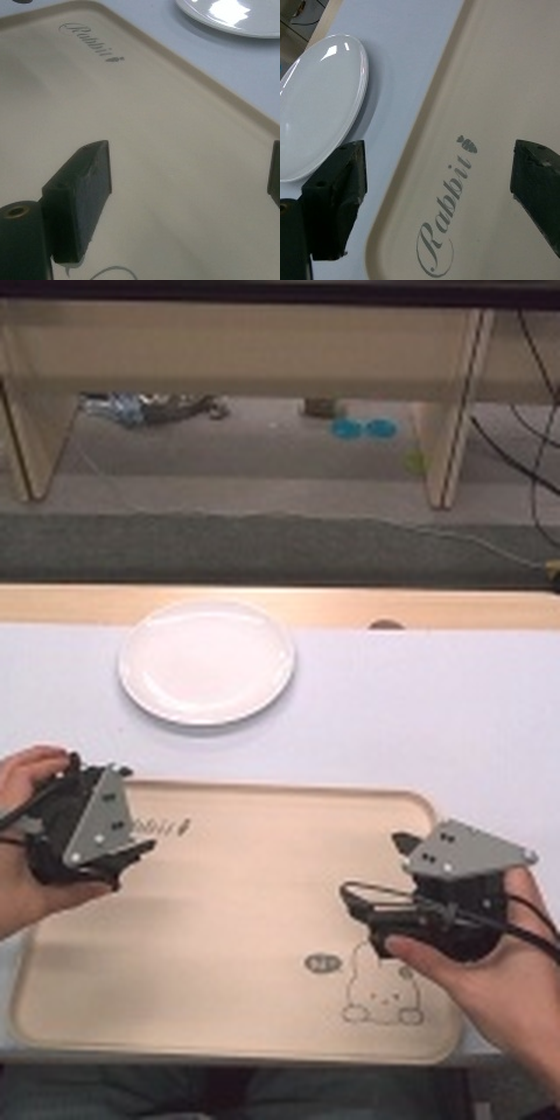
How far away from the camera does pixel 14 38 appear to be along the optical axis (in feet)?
0.96

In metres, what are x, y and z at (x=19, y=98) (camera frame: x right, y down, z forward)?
(-0.104, -0.036, 0.233)

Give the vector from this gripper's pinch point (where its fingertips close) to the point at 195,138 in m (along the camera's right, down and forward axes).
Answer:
(0.026, -0.008, 0.096)

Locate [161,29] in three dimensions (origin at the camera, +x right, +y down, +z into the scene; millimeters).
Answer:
(28, -139, 318)

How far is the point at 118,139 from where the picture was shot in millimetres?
206

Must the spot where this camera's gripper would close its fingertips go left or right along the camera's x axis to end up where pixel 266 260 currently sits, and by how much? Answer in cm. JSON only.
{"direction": "right", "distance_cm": 5.7}

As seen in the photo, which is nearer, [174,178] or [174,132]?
[174,178]

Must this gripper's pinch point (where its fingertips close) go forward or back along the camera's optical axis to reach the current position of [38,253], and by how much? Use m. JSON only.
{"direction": "back", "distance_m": 0.057}

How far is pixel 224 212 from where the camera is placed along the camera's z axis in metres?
0.17

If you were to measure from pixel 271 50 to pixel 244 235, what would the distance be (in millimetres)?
239

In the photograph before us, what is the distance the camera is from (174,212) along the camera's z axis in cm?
16.7

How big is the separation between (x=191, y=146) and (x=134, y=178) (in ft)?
0.17

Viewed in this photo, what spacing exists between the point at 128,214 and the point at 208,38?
0.24 meters

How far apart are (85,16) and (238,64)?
0.655 ft

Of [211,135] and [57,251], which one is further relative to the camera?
[211,135]

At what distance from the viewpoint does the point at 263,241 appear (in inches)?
6.08

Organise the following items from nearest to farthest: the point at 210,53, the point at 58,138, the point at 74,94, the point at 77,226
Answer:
the point at 77,226 < the point at 58,138 < the point at 74,94 < the point at 210,53

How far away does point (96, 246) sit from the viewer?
0.15 meters

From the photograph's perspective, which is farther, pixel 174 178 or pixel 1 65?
pixel 1 65

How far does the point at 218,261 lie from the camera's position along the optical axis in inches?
5.81

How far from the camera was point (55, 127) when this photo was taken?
21.2 cm

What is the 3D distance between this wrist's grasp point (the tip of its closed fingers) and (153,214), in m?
0.07

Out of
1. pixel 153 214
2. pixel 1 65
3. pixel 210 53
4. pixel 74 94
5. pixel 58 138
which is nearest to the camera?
pixel 153 214

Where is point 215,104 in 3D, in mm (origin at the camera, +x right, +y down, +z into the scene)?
(71, -33, 232)

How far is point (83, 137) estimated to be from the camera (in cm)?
20.7

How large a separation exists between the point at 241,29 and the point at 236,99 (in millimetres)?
135

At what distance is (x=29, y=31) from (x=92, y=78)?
11.4 cm
